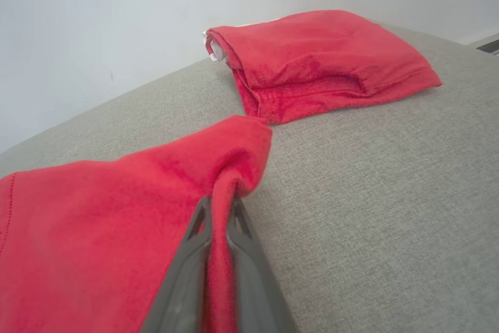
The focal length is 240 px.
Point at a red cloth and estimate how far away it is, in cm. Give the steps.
Position in the image: (317, 62)
Edge pixels: (234, 77), (413, 48)
Size in pixels = √((413 − 234)² + (77 − 48)²) = 181 px
Real size ≈ 14.1 cm
Depth = focal length × real size ÷ size in pixels = 240 × 14.1 ÷ 181 = 18.7 cm
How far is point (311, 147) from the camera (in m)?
0.175
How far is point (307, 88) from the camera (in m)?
0.192
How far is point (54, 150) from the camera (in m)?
0.273
